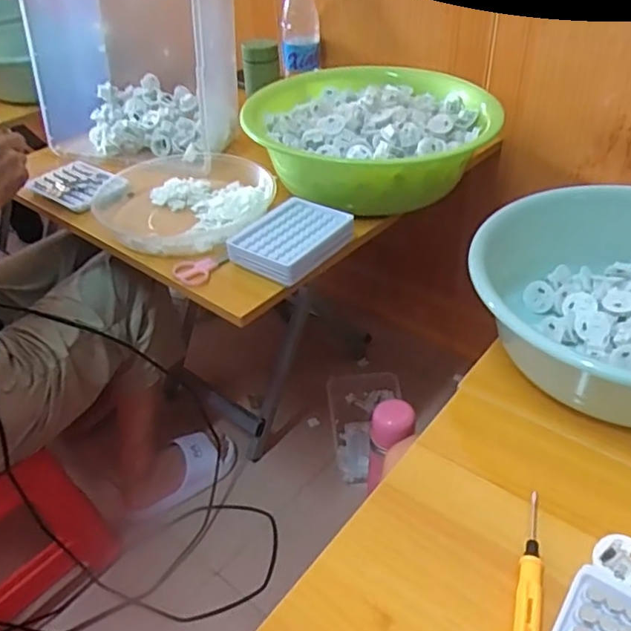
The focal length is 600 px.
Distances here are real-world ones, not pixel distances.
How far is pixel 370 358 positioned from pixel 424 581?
0.821 meters

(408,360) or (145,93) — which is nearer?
(145,93)

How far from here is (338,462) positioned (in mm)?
1032

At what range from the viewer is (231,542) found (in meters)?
0.932

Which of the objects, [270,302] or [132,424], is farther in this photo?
[132,424]

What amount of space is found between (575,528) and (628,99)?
589 millimetres

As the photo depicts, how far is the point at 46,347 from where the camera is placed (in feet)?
2.376

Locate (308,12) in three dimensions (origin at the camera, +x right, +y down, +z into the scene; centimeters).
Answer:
(-1.0, -46.1, 93.8)

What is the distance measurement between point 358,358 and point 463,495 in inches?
30.00

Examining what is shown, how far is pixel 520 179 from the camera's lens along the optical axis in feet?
2.994

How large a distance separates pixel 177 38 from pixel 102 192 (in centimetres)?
26.5

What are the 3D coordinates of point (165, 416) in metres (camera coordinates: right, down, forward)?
(-0.296, 0.201, 1.176)

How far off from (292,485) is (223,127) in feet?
1.907

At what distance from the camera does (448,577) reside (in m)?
0.401

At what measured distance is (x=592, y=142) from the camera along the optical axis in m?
0.826

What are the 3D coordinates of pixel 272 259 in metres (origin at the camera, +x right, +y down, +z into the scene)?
(-0.046, -0.060, 0.650)

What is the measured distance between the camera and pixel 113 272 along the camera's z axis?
0.821 meters

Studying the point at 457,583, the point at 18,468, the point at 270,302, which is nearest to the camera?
the point at 457,583

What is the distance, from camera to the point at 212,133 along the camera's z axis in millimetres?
829

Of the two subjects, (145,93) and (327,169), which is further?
(145,93)

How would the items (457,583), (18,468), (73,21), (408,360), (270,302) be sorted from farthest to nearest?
(408,360)
(73,21)
(18,468)
(270,302)
(457,583)

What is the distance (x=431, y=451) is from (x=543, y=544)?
0.353 ft

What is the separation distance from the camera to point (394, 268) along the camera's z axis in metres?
1.167
